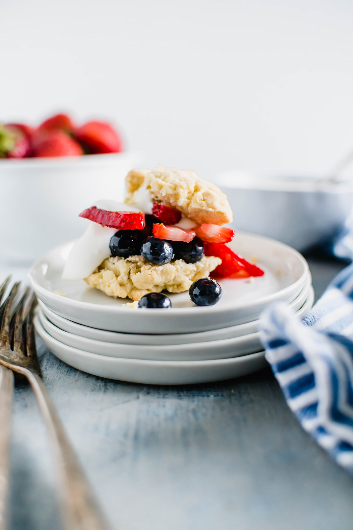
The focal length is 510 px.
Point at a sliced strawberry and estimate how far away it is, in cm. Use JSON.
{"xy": [115, 218], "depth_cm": 25.1}
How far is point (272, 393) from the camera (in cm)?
20.9
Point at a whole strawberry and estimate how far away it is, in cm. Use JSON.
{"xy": [55, 144], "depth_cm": 37.5}
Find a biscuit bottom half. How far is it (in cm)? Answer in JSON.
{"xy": [147, 276], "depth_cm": 25.2}
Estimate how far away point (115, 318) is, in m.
0.20
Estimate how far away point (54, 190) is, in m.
0.35
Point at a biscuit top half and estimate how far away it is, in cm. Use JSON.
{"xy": [182, 194], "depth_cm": 26.0}
